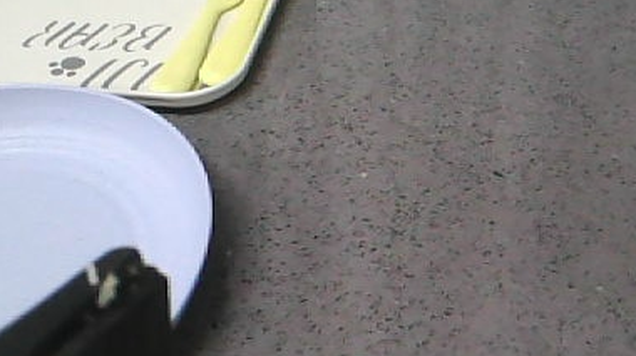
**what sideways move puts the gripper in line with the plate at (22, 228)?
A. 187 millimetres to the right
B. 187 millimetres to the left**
B. 187 millimetres to the left

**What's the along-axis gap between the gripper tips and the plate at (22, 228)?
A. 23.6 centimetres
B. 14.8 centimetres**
A. 23.6 centimetres

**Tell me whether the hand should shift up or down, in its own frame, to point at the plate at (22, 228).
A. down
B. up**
A. down

